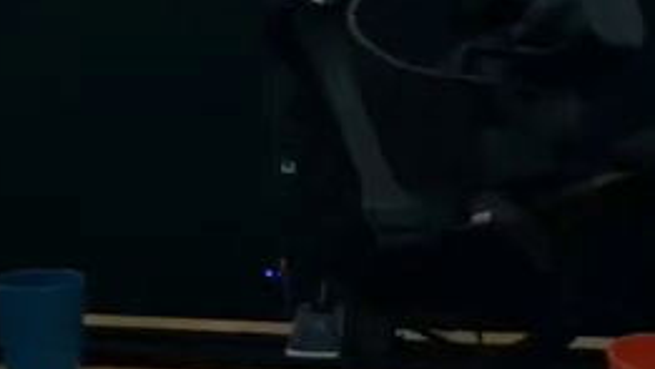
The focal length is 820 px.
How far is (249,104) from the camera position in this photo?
1250 millimetres

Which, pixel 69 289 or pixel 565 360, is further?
pixel 565 360

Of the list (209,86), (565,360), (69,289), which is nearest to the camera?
(69,289)

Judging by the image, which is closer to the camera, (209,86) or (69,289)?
(69,289)

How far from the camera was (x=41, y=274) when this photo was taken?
0.708m

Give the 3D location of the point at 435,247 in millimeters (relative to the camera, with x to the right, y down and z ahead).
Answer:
(83, 50, 637)

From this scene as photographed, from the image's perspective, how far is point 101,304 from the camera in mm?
1300

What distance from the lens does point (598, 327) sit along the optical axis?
1.245 m

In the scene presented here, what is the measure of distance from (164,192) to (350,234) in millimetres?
595

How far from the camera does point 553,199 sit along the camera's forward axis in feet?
1.943

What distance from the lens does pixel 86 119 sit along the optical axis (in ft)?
4.209

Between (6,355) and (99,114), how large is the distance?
2.171 ft

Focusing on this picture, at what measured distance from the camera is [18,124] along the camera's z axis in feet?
4.277

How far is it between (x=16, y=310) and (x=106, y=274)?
643 millimetres

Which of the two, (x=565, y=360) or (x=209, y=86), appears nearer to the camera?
(x=565, y=360)

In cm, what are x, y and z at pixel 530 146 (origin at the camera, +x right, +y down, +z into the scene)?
(14.4, -2.5, 59.7)

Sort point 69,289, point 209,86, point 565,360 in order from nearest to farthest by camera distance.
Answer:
1. point 69,289
2. point 565,360
3. point 209,86

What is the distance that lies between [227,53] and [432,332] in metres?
0.576

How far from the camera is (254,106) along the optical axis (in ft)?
4.099

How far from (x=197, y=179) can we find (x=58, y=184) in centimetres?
23.4

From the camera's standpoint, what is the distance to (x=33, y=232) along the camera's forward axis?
1.315 metres

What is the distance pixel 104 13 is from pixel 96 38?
3.9 cm

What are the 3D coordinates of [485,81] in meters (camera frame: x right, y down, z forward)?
(0.116, -0.074, 0.621)
